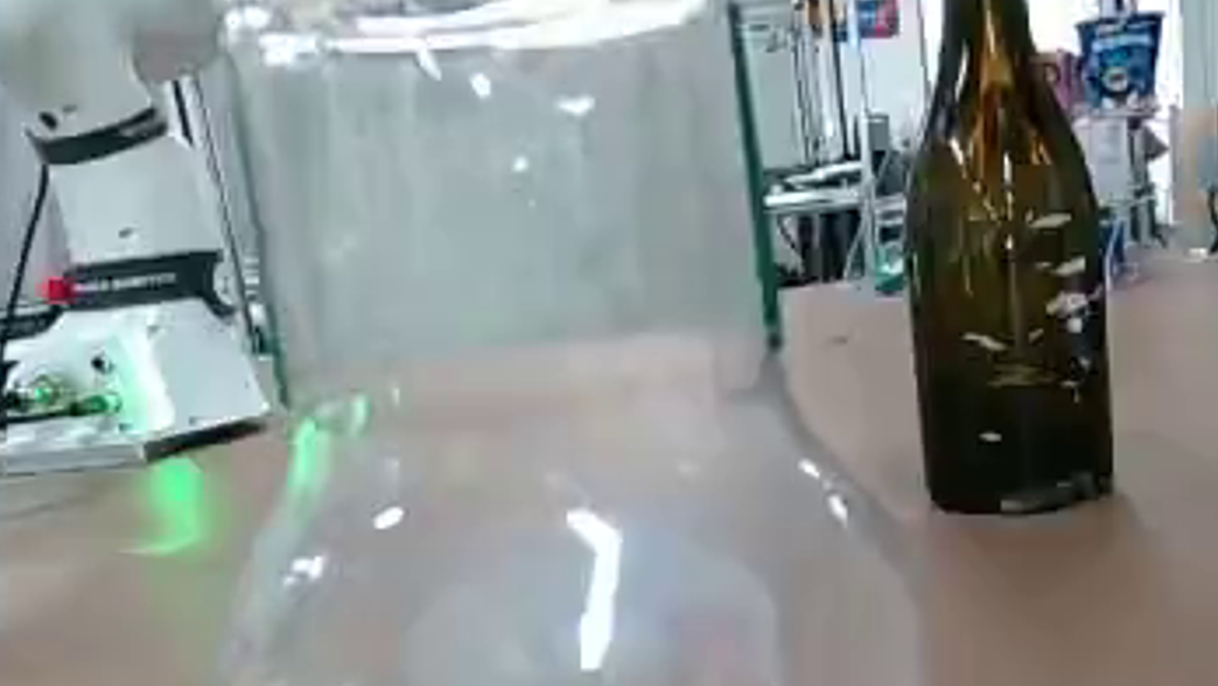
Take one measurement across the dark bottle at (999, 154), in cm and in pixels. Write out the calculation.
True span ≈ 6.7 cm
Edge pixels: (919, 159), (1080, 149)
Apparent span = √((1080 − 919)² + (159 − 149)²) = 161 px
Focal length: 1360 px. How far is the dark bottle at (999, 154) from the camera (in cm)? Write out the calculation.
Distance from the camera = focal length × true span / apparent span = 1360 × 6.7 / 161 = 56.6 cm
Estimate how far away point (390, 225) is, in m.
0.096
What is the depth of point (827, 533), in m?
0.109
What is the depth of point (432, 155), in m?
0.096
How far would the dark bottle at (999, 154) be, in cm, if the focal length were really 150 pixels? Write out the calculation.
Distance from the camera = focal length × true span / apparent span = 150 × 6.7 / 161 = 6.2 cm
